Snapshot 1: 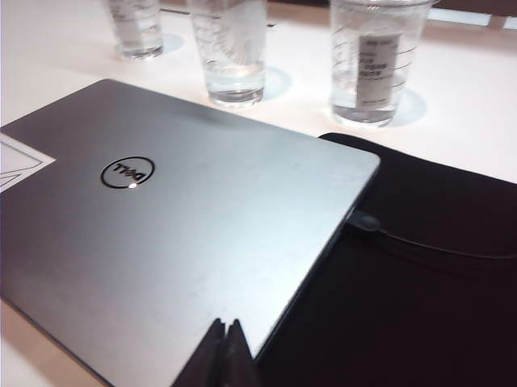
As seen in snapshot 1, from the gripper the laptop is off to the left.
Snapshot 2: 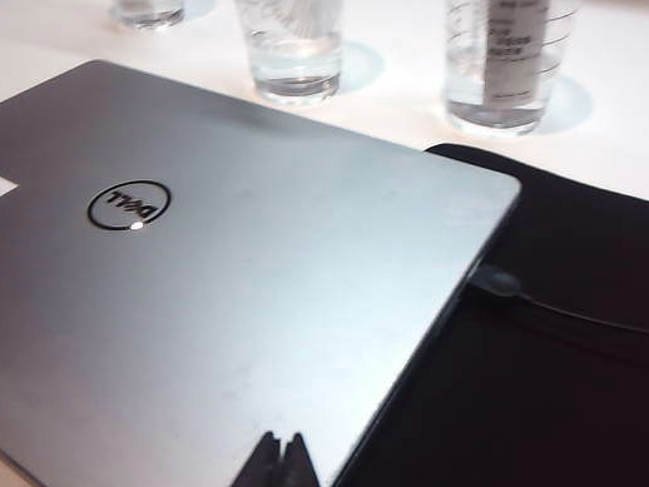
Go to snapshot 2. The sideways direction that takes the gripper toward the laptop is left.
